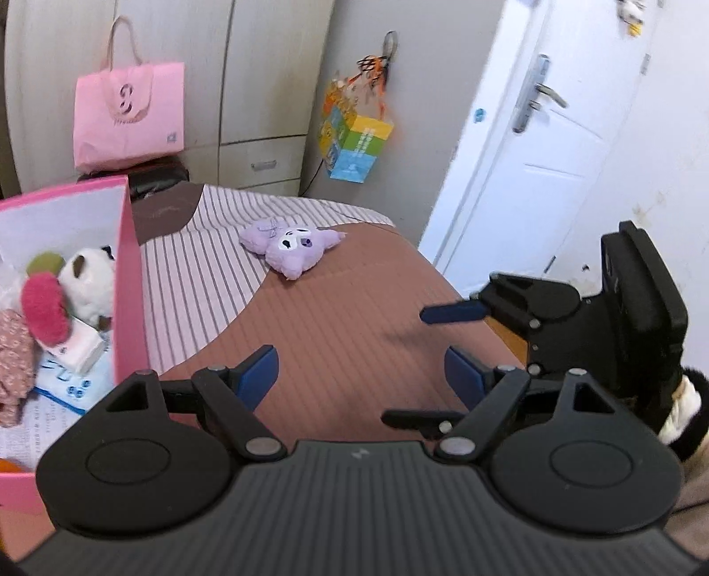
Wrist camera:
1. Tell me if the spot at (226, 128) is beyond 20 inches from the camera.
Yes
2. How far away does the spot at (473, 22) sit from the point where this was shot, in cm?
52.1 centimetres
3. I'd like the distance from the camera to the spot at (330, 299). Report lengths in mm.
370 millimetres
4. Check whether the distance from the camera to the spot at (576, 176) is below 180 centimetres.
Yes
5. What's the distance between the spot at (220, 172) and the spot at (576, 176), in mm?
1291 millimetres
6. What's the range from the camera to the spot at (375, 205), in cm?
94.3 centimetres
